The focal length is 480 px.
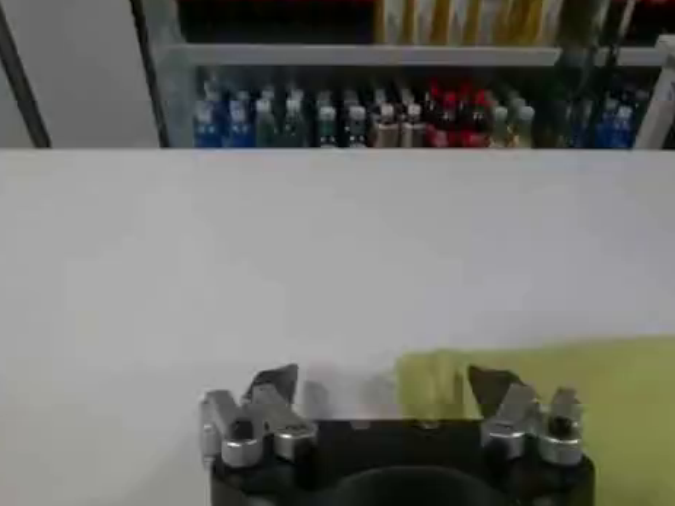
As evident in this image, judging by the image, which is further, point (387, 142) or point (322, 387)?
point (387, 142)

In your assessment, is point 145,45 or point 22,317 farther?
point 145,45

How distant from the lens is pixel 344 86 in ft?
4.32

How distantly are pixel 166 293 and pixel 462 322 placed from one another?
17.9 cm

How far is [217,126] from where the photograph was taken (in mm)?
1199

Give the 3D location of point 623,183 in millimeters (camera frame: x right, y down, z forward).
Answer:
(257, -63, 420)

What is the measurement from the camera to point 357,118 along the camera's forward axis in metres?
1.19

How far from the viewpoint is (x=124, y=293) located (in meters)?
0.30

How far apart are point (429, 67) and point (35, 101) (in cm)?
136.3

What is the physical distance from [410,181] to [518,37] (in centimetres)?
89.8

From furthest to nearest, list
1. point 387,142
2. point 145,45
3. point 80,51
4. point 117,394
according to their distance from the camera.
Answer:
point 80,51
point 387,142
point 145,45
point 117,394

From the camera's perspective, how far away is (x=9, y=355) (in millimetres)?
258

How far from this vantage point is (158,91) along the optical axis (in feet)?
3.42

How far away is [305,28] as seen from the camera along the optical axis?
3.587 ft

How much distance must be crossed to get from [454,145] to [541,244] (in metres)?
0.93

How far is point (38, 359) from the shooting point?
0.26 m

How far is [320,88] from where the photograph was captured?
1.30 metres

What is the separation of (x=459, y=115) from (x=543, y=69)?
0.25 m

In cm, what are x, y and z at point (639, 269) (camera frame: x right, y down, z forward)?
(20.7, 1.1, 32.0)

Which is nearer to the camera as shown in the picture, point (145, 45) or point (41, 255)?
point (41, 255)

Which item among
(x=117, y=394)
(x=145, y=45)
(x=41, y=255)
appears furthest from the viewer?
(x=145, y=45)

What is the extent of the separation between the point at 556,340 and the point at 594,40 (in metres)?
1.00

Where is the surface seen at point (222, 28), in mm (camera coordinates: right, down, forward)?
(-257, -503, 1092)
